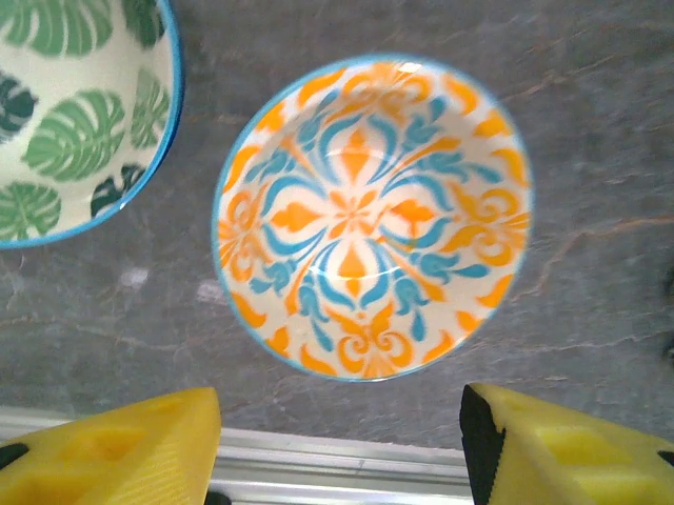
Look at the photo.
how far away is the table at pixel (600, 148) from the camera in this shot
I need it in m. Answer in a sentence. Answer: The camera depth at the table at pixel (600, 148) is 0.234 m.
Which one's further back, the green leaf bowl at pixel (74, 115) or the spot at pixel (262, 71)? Answer in a sentence. Answer: Given the green leaf bowl at pixel (74, 115) and the spot at pixel (262, 71), the farther one from the lens is the spot at pixel (262, 71).
If I'm looking through this camera, how far away is the spot at pixel (35, 477) in m? Answer in a sentence. Answer: Seen from the camera, the spot at pixel (35, 477) lies at a depth of 0.059 m.
What's the range from the camera to the spot at pixel (40, 257) in m? Answer in a sentence. Answer: The distance from the camera to the spot at pixel (40, 257) is 0.203 m.
Is it the case that the spot at pixel (382, 52) is closer to the camera than the spot at pixel (356, 96)? Answer: Nope
Tell me how far it is between the green leaf bowl at pixel (74, 115) and the table at pixel (600, 148). I need it in m. Answer in a sentence. Answer: The green leaf bowl at pixel (74, 115) and the table at pixel (600, 148) sit about 0.267 m from each other.
How much distance separates the camera from the spot at pixel (172, 222) in m? Answer in a sentence. Answer: The estimated depth of the spot at pixel (172, 222) from the camera is 0.208 m.
